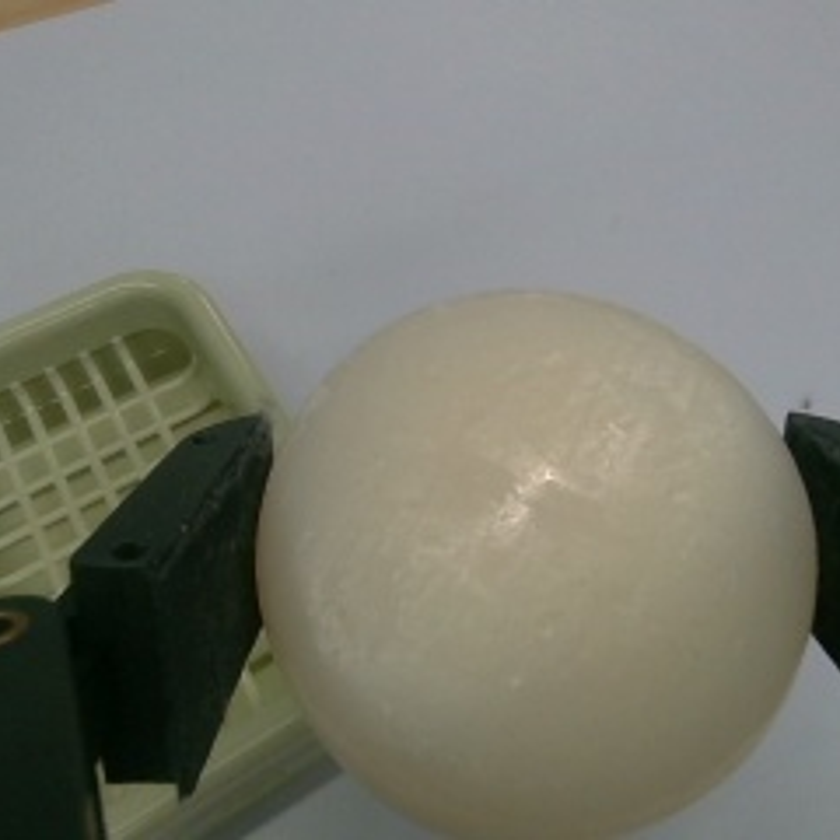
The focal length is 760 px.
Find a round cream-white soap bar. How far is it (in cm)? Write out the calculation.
Pixel: (540, 533)
Edges: (260, 567), (813, 567)
Span in the image = 813 - 260 = 553 px
Actual span ≈ 5.9 cm
Depth = focal length · actual span / span in the image = 760 · 5.9 / 553 = 8.1 cm
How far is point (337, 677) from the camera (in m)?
0.074
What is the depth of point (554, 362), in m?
0.083
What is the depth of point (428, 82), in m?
0.284
